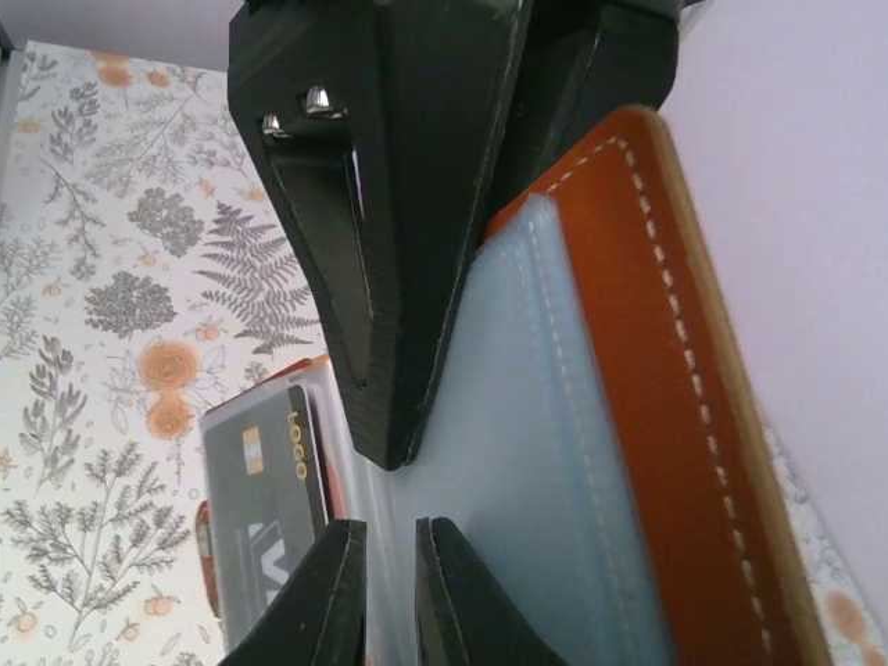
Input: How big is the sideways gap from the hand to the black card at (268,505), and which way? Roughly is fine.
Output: left 0.03 meters
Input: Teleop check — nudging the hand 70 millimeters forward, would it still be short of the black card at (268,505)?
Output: nope
